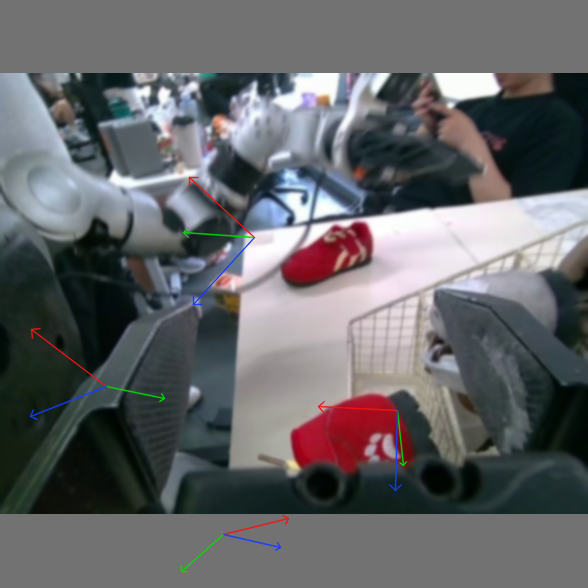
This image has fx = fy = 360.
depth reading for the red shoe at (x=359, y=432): 0.18 meters
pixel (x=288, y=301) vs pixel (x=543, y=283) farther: pixel (x=288, y=301)
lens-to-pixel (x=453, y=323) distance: 0.10 meters
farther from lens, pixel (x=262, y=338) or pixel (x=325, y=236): pixel (x=325, y=236)
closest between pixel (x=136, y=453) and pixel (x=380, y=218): pixel (x=136, y=453)
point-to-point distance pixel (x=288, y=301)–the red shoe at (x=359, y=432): 0.38 meters
